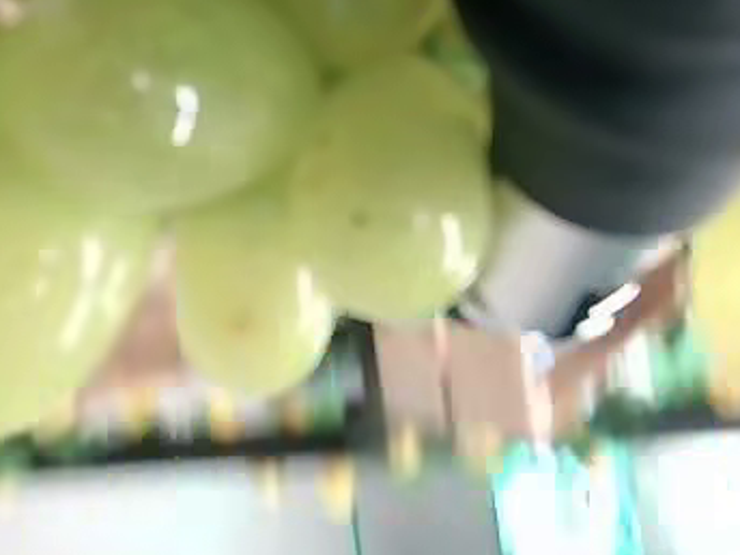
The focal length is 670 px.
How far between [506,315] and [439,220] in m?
0.02

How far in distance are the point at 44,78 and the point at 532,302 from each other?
0.207ft

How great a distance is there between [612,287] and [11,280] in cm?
7.1

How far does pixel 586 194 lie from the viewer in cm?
7.1

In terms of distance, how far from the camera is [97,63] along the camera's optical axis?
0.213ft

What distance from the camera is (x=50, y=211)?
74 mm

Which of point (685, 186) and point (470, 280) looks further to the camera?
point (470, 280)

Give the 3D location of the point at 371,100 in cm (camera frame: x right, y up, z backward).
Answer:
(0.0, 2.1, -7.7)

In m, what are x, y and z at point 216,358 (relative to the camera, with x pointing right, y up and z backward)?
(-0.023, -0.012, -0.101)

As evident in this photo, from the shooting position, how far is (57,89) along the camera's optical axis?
0.07 metres

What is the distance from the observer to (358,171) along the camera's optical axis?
0.249 feet

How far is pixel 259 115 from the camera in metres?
0.07

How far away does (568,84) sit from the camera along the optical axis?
0.195ft

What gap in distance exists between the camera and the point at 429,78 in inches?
3.12

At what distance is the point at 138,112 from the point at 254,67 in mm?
13
